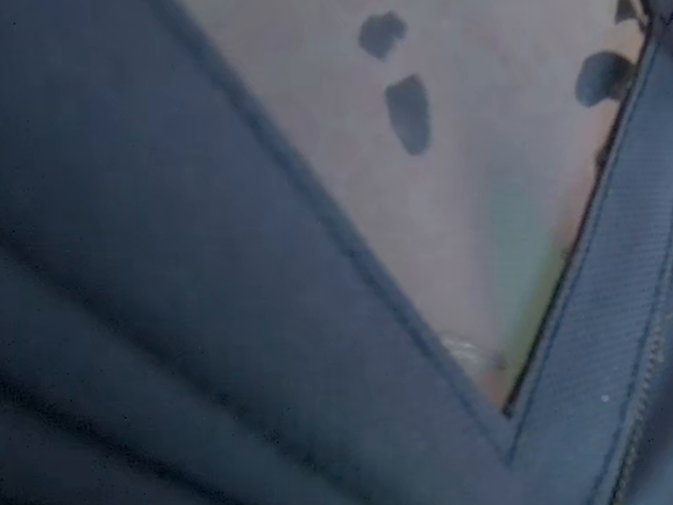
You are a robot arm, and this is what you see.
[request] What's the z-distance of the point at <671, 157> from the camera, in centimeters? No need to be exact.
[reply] It's 9 cm away.
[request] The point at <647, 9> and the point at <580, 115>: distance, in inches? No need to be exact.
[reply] Somewhere around 1 in.
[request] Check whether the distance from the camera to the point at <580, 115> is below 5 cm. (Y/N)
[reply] N
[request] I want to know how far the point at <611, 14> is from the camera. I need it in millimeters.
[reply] Looks like 90 mm.
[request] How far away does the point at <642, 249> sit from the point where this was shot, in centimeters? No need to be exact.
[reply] Approximately 8 cm.
